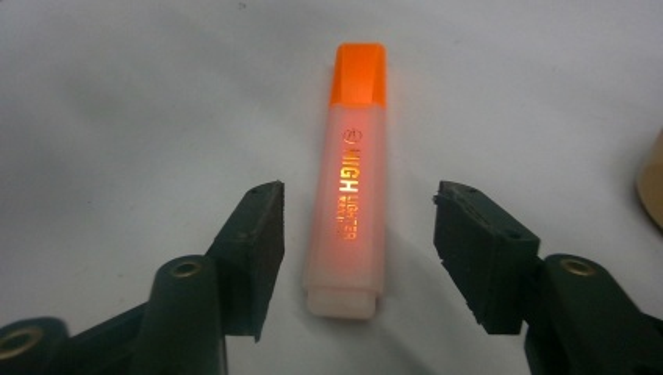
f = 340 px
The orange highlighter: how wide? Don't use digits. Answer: one inch
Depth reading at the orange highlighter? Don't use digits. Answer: four inches
